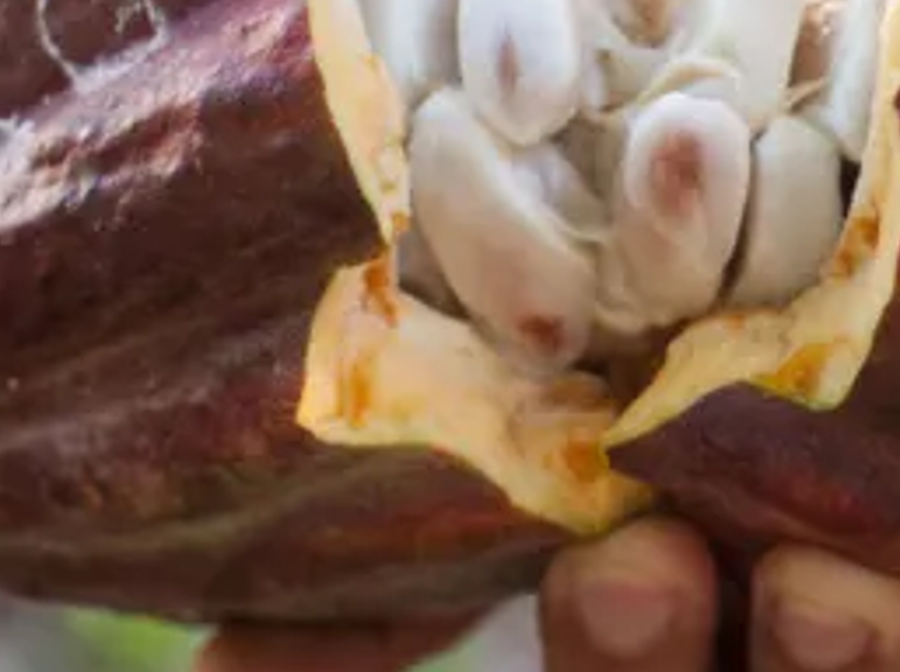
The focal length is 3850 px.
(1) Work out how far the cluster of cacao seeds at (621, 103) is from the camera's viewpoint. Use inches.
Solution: About 14.0in.
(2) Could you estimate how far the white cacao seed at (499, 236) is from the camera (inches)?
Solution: About 13.7in.
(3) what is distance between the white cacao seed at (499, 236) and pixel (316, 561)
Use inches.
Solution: About 1.5in.
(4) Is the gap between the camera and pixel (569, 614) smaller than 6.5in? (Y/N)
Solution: N.
